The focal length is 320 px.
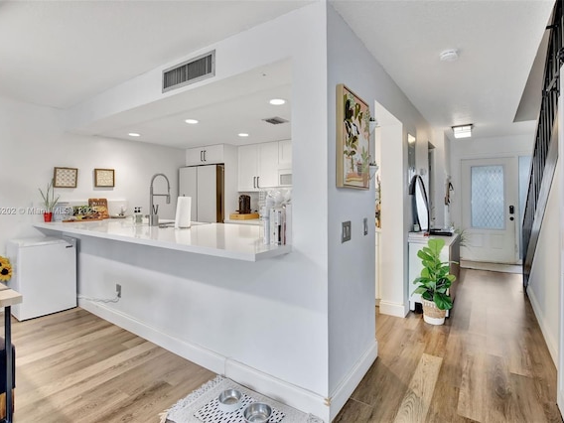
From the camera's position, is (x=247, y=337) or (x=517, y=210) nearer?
(x=247, y=337)

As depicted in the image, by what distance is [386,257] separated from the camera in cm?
331

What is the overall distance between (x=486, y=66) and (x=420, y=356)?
2.33 meters

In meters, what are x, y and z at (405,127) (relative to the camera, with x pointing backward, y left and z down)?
(-3.21, -1.26, -0.85)

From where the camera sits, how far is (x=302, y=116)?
1755 millimetres

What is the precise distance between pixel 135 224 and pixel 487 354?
124 inches

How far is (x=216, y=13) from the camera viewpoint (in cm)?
182

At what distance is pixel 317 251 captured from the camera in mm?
1711

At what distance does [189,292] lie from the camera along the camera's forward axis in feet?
7.95

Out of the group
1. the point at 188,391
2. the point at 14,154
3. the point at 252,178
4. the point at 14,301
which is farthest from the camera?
the point at 252,178

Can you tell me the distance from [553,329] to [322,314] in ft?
6.96

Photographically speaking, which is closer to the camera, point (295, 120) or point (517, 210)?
point (295, 120)

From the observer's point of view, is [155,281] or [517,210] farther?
[517,210]

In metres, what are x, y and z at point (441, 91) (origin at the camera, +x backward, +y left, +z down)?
(-3.04, -1.54, -1.15)

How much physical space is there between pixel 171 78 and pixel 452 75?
230cm

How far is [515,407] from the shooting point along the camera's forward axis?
1797 millimetres

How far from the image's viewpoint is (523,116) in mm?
4370

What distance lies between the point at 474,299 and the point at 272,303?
119 inches

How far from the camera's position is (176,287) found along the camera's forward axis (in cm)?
251

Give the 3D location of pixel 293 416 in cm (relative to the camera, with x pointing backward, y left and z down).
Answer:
(-175, -6, 113)

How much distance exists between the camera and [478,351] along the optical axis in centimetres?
248

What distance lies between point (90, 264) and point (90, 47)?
7.31 ft

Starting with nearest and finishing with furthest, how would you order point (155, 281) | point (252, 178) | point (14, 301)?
point (14, 301) < point (155, 281) < point (252, 178)
